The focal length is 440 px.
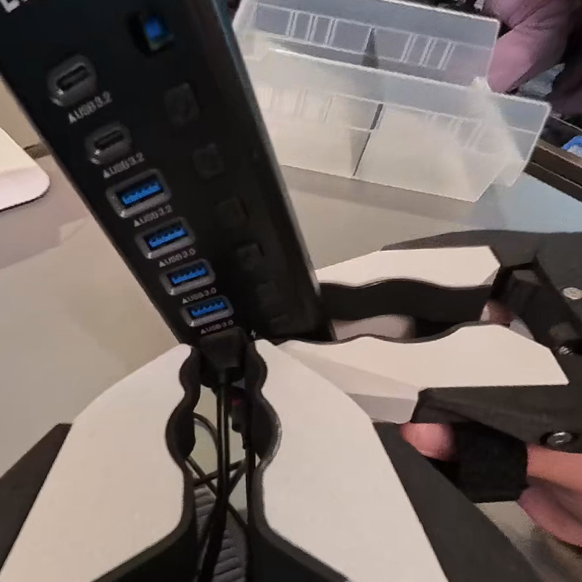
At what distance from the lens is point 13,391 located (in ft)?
0.80

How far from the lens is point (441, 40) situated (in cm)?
60.9

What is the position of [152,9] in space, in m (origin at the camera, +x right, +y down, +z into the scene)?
(-0.028, -0.052, 0.095)

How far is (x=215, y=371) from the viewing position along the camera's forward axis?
0.13 m

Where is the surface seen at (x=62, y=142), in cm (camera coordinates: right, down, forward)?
(-5.4, -3.3, 10.4)

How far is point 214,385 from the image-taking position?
5.36 inches

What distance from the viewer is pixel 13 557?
0.05m

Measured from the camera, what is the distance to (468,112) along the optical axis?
1.513 feet

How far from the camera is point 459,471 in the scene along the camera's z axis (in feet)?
0.46

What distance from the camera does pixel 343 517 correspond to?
6.8cm

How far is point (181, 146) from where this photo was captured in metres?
0.11

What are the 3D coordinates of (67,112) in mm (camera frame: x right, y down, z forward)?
(-50, -38, 102)
